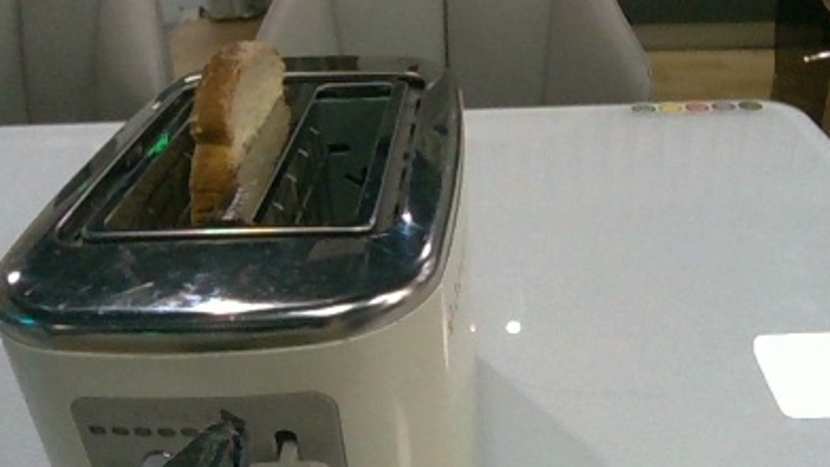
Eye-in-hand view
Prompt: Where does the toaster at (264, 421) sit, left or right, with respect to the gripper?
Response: left

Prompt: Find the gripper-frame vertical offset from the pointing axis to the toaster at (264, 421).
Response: 4.2 inches down

